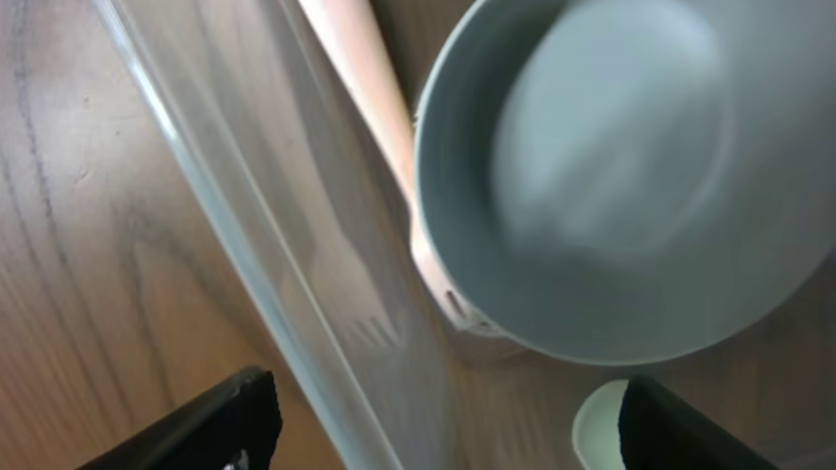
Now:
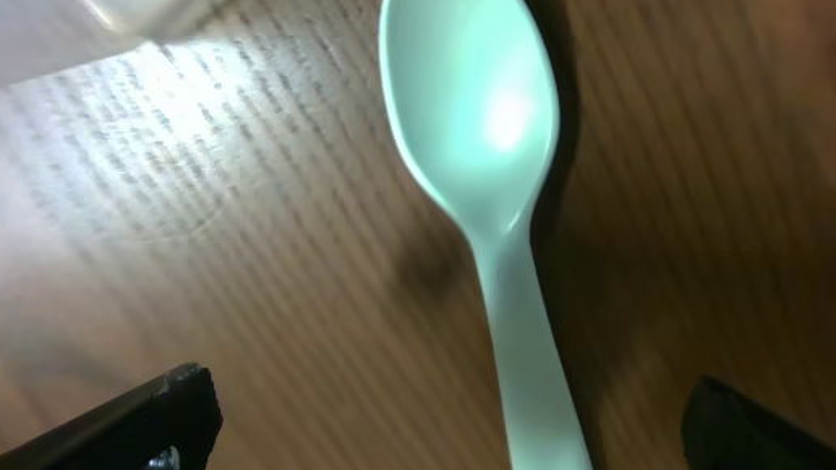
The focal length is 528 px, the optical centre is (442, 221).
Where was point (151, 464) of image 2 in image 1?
on the gripper
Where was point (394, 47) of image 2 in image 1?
[591, 407]
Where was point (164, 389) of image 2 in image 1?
on the gripper
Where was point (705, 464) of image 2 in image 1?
on the gripper
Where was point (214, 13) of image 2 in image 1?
[501, 361]
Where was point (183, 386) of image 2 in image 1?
on the gripper
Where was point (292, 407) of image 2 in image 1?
out of view
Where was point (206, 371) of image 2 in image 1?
on the gripper
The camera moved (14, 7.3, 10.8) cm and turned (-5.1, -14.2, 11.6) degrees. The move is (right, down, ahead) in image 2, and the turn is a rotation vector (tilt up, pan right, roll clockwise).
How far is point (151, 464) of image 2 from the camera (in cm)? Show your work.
In image 1: it moves with the camera, so can't triangulate
Depth ≈ 8.0 cm
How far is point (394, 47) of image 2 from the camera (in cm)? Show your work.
In image 1: (591, 407)
Lens distortion: small
Without the rotation = (591, 407) rotated by (5.1, 14.2, -11.6) degrees = (774, 324)
Parallax in x = 774 - 394 = 380 px
Pixels from centre = 774 - 442 = 332 px
Depth = (focal length * move right - pixels from centre * move ahead) / parallax = (528 * 14 - 332 * 10.8) / 380 = (7392 - 3585.6) / 380 = 3806.4 / 380 = 10.0 cm
